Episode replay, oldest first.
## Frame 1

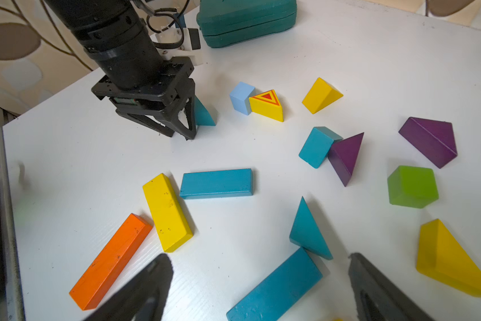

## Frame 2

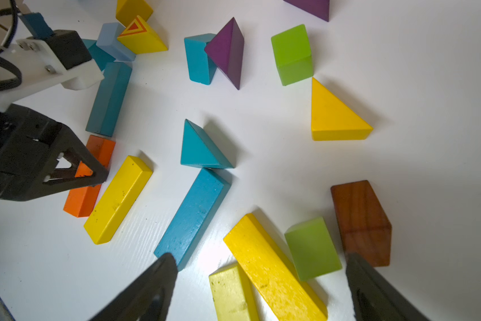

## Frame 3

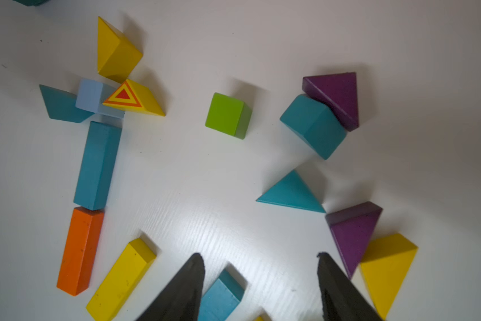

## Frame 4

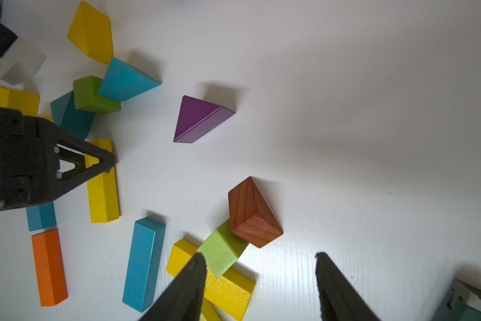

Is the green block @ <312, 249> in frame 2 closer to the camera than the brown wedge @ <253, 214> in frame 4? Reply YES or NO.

YES

